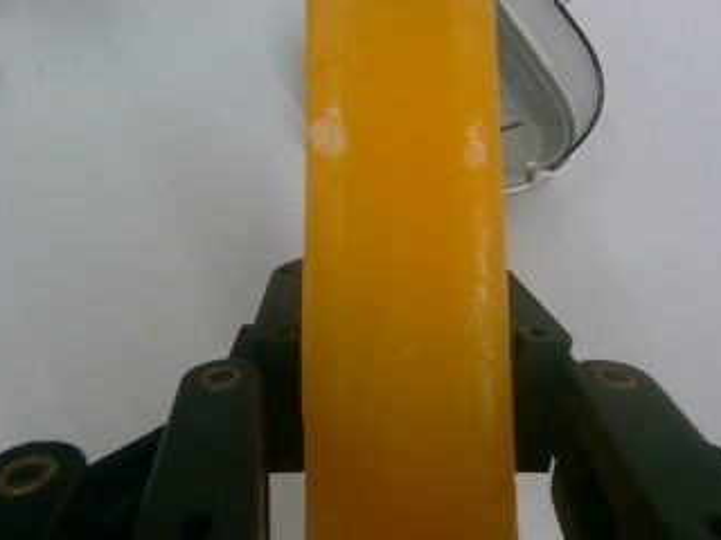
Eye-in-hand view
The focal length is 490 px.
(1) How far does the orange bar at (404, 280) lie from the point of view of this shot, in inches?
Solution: About 2.7 inches
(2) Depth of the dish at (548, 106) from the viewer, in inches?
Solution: About 8.1 inches
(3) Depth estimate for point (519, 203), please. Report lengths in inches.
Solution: About 9.4 inches
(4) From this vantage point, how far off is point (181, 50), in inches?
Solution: About 9.7 inches
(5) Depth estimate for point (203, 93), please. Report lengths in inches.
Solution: About 9.5 inches
